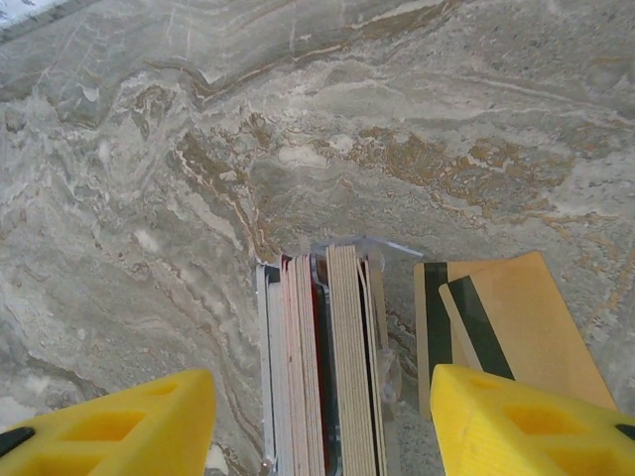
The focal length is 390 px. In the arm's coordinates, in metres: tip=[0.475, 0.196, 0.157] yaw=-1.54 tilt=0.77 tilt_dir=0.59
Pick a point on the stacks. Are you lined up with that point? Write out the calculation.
Stacks: at (322, 357)
Where the gripper would land, going straight down: (381, 362)
Offset right in the image ~ -0.018 m
Offset up in the image ~ 0.003 m
Image right, in the arm's axes = (cos(yaw), sin(yaw)) = (cos(-1.54), sin(-1.54)) = (0.031, -1.000)
Image up, in the arm's axes = (-sin(yaw), cos(yaw)) = (1.000, 0.031)
Move = offset right * image right + offset up * image up = -0.018 * (0.031, -1.000) + 0.003 * (1.000, 0.031) = (0.002, 0.018) m
New position = tip + move = (0.475, 0.196) + (0.002, 0.018) = (0.477, 0.214) m
Length of the move = sqrt(0.002**2 + 0.018**2) = 0.018 m
Lined up (within 0.02 m)? 0.018 < 0.02, so yes
